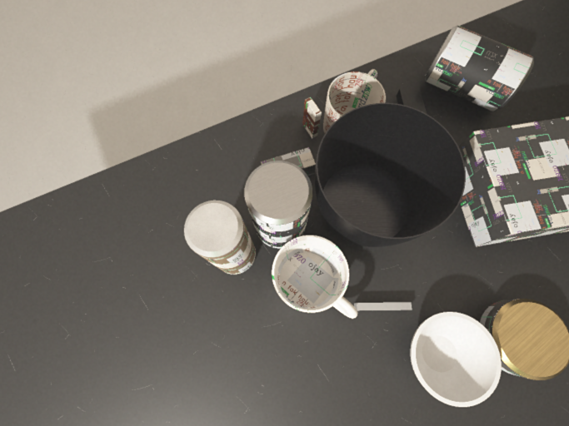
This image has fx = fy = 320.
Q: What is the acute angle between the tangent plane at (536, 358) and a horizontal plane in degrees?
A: Roughly 0 deg
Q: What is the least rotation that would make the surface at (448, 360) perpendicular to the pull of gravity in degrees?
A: Roughly 0 deg
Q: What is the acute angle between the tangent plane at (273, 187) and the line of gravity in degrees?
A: Roughly 90 deg
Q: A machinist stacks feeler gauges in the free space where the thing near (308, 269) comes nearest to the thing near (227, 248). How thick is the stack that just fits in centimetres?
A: Roughly 3 centimeters
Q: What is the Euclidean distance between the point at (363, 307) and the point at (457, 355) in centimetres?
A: Roughly 12 centimeters
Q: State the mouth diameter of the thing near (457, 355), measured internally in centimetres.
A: Roughly 8 centimeters
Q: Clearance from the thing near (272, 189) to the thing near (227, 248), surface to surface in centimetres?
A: Roughly 1 centimeter
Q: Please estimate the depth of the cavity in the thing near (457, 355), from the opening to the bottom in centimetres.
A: Roughly 4 centimeters
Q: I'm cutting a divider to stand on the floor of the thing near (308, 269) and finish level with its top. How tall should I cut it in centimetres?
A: Roughly 7 centimeters
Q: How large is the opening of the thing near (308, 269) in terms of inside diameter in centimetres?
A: Roughly 8 centimeters
